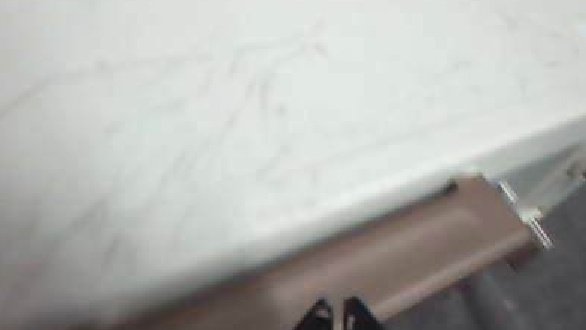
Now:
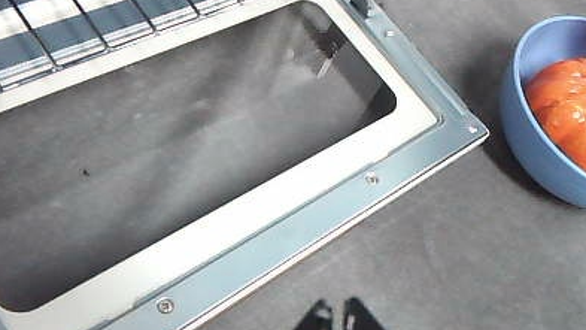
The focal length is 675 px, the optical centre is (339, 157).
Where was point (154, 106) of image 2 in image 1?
out of view
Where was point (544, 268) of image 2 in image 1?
out of view
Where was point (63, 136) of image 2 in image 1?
out of view
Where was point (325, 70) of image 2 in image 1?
out of view
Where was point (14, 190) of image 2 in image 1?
out of view
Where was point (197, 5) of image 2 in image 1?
out of view
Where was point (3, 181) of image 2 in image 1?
out of view
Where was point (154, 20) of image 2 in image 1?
out of view
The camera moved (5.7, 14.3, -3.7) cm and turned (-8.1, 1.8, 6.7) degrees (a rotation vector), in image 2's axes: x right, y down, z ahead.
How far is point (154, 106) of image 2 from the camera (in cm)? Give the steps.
Same point in image 1: out of view, so can't triangulate
Depth by eye: about 37.2 cm
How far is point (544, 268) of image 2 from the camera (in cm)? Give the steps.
Same point in image 1: out of view, so can't triangulate
Depth by eye: about 40.3 cm
